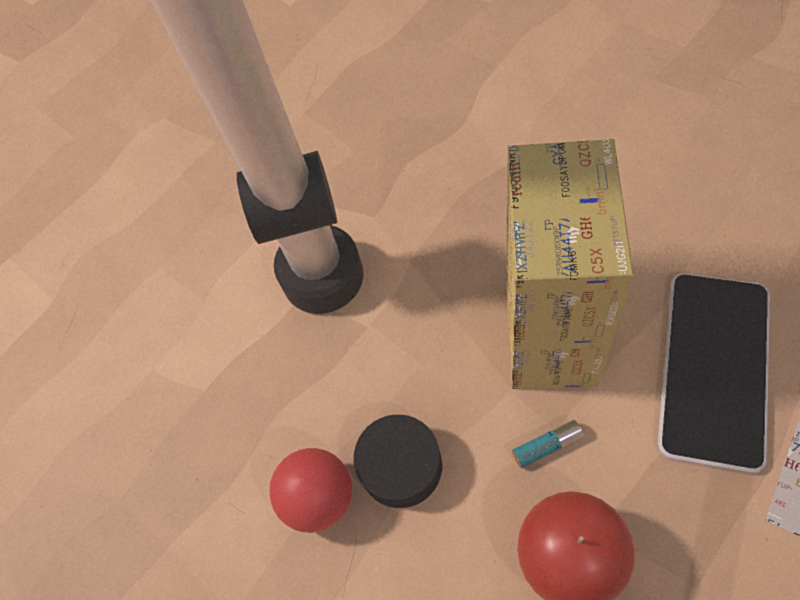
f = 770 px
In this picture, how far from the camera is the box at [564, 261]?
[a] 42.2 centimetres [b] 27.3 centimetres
[a] 42.2 centimetres
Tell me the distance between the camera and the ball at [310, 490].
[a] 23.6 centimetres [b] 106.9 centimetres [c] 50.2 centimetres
[c] 50.2 centimetres
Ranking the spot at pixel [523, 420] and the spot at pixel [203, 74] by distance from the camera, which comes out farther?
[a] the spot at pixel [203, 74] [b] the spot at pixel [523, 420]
[b] the spot at pixel [523, 420]
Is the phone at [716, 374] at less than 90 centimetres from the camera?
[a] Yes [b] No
[a] Yes
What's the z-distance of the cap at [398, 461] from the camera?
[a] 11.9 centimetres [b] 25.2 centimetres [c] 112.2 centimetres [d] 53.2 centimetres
[d] 53.2 centimetres
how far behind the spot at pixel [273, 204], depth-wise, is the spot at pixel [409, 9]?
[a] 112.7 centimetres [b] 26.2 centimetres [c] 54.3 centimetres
[b] 26.2 centimetres
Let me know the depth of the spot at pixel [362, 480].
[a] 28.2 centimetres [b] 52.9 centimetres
[b] 52.9 centimetres
